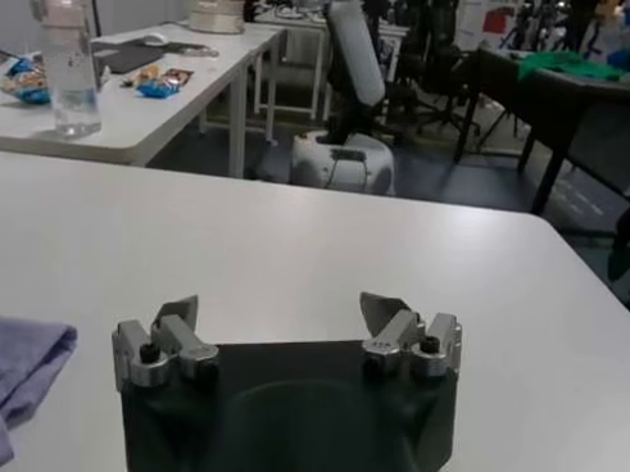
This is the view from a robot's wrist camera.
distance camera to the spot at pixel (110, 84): 0.965 meters
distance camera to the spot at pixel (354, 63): 2.038 meters
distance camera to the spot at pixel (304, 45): 4.948 meters
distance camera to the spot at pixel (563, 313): 0.398 meters
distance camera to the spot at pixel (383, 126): 3.404 meters
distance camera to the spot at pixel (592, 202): 2.659 meters
